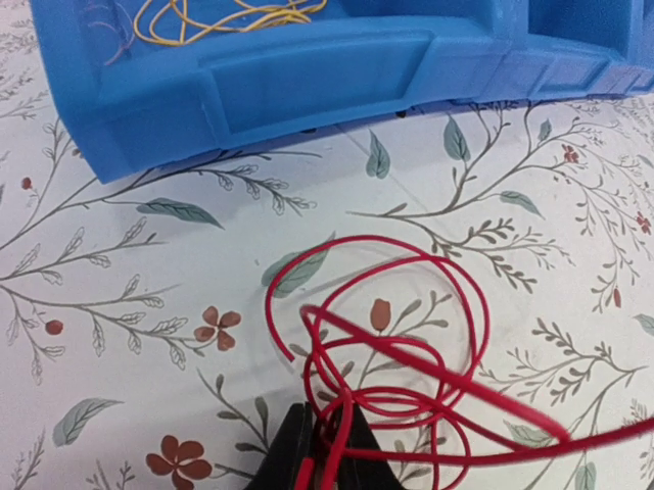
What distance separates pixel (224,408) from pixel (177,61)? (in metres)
Roughly 0.100 m
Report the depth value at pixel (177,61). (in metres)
Roughly 0.076 m
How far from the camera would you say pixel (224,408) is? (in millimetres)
Roughly 96 mm
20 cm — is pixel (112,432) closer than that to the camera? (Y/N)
Y
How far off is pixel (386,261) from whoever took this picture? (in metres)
Roughly 0.125 m
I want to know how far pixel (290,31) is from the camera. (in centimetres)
Roughly 8.6 cm
